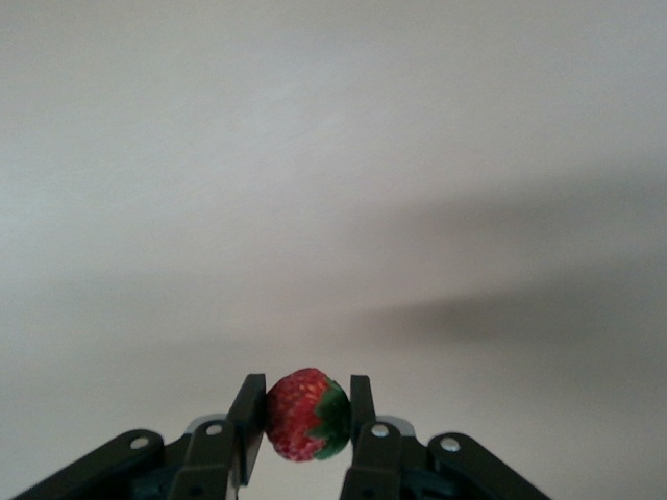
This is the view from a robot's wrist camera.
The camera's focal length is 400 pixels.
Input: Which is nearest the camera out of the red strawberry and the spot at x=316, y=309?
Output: red strawberry
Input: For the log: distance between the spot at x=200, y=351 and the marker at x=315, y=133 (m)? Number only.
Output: Marker not found.
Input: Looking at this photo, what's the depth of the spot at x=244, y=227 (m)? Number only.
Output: 0.291
